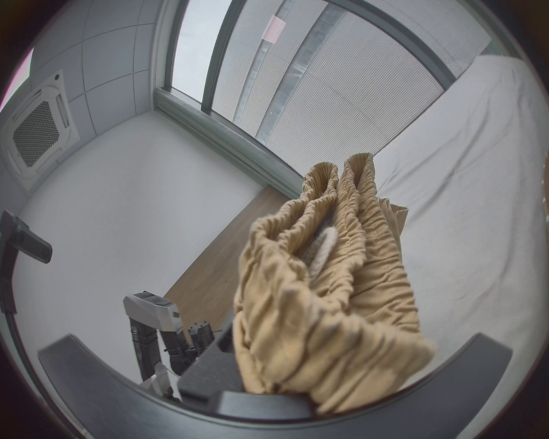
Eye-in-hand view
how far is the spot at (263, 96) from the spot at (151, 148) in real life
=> 1234 mm
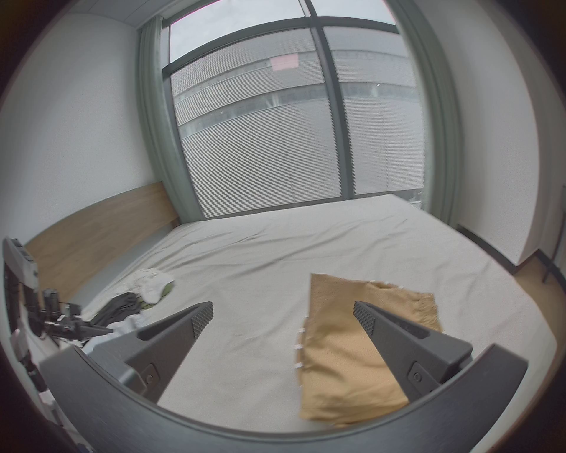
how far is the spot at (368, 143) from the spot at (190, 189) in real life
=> 1552 mm
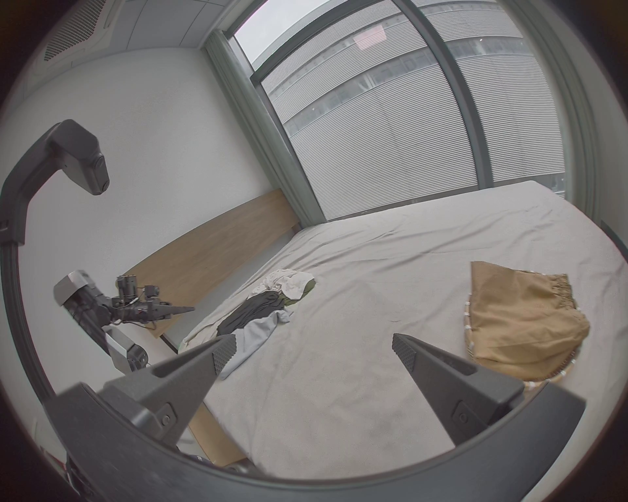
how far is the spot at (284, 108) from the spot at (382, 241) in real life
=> 1473 mm
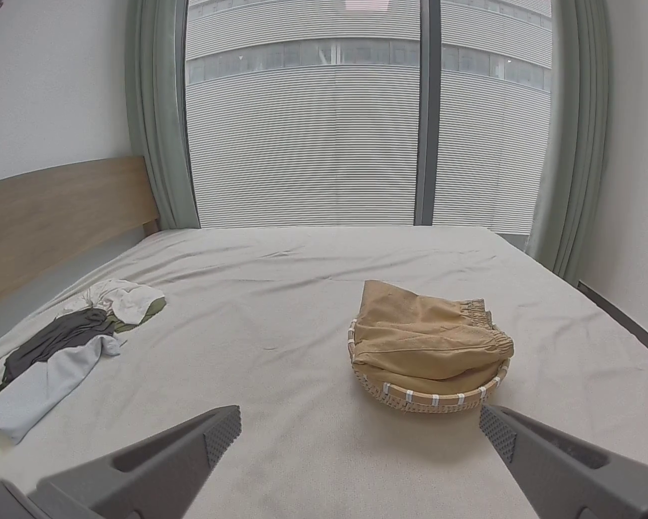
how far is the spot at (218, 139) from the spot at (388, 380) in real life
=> 1590 mm
